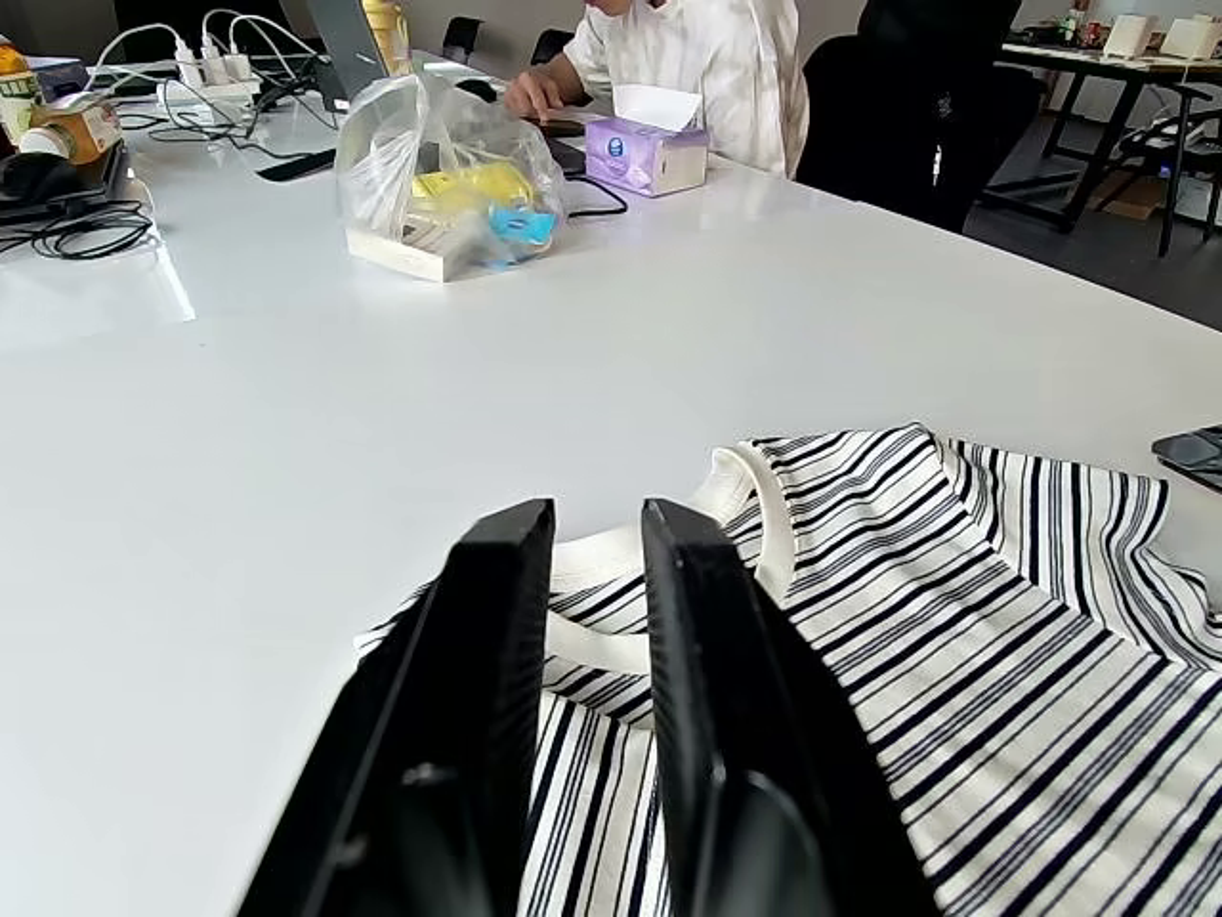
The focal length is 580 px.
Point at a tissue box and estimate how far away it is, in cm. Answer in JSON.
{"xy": [646, 161], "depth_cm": 67.1}
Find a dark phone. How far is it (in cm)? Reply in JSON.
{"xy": [1190, 453], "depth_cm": 33.7}
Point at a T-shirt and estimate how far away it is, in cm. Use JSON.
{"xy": [1024, 660], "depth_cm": 22.8}
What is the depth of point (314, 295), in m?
0.456
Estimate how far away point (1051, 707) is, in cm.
21.4
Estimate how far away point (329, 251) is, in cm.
52.0
